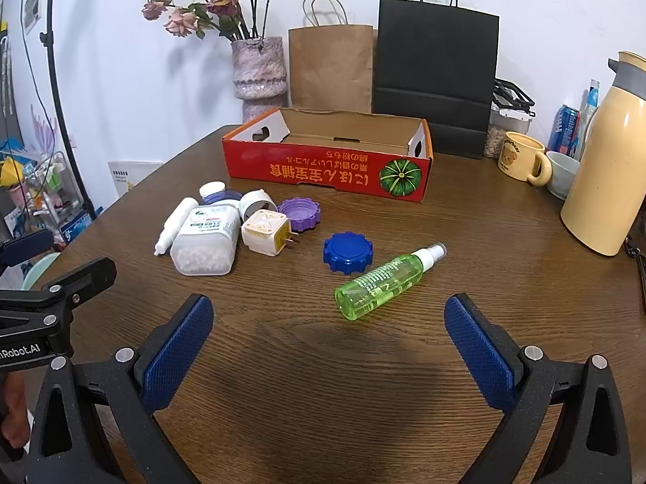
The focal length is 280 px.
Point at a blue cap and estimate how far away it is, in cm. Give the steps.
Position in the image: (347, 252)
Opposite edges: (323, 251), (372, 254)
Size in pixels = sqrt((372 - 323)^2 + (254 - 251)^2) = 49 px
Physical size: about 5.1 cm
Distance from the camera = focal length * physical size / size in pixels = 280 * 5.1 / 49 = 29.1 cm
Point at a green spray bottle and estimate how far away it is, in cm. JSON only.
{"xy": [385, 282], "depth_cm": 23.0}
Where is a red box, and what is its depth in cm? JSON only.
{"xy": [352, 152], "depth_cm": 37.2}
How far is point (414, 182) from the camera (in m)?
0.372
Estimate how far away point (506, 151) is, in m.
0.471
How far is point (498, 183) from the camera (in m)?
0.452
